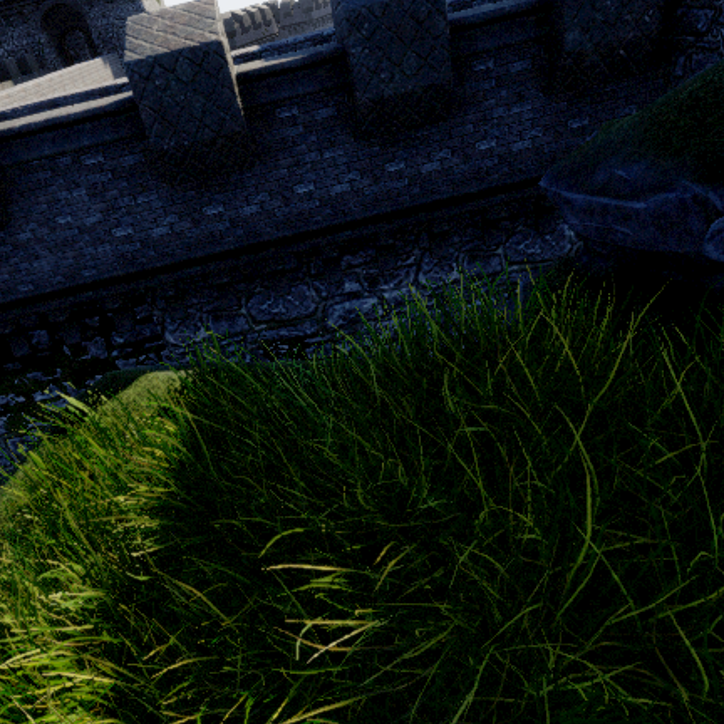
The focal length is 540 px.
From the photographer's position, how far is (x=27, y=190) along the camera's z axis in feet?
24.8

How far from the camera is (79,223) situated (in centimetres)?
801

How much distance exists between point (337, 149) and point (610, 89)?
4.36m

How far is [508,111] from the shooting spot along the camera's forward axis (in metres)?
8.34

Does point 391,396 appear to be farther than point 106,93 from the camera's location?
No

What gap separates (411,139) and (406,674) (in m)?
7.65

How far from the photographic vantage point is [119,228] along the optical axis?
818 cm

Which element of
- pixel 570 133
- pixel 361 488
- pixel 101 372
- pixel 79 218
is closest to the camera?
pixel 361 488

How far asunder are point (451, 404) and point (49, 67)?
3786 centimetres

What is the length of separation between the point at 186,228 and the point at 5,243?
290cm

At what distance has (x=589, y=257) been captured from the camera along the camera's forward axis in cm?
582

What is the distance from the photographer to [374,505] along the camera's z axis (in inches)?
100

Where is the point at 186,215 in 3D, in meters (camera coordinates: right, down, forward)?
(-2.86, -2.39, 8.27)

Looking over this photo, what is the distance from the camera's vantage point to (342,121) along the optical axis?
792 centimetres

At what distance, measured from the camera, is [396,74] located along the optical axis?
23.7 feet

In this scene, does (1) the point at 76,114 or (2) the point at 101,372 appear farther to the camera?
(2) the point at 101,372

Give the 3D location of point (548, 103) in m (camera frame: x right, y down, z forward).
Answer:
(2.89, -4.08, 8.38)

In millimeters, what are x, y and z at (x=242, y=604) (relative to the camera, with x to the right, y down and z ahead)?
(-557, 1086, 2503)

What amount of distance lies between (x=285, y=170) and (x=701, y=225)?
582 cm

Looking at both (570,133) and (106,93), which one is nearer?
(570,133)

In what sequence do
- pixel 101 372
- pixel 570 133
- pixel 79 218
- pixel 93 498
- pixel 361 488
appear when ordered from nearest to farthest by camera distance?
pixel 361 488 → pixel 93 498 → pixel 79 218 → pixel 570 133 → pixel 101 372

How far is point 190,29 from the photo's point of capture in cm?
673

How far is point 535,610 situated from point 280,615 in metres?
1.06
